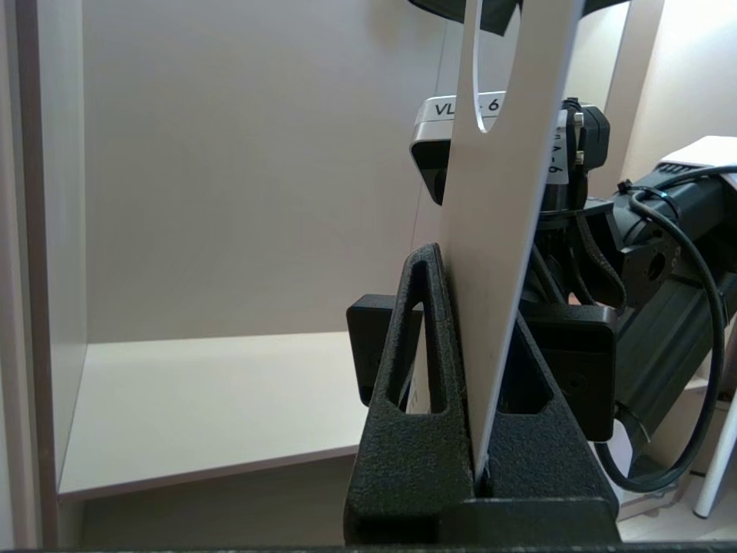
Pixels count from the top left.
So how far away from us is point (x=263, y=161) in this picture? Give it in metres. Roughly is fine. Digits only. 1.02
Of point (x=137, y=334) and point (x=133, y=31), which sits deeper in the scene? point (x=137, y=334)
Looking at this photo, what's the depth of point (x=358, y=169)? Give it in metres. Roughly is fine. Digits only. 1.10
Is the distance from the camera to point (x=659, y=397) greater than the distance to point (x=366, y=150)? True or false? False.
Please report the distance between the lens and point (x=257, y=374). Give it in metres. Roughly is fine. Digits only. 1.00
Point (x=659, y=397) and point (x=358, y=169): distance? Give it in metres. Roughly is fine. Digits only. 0.86
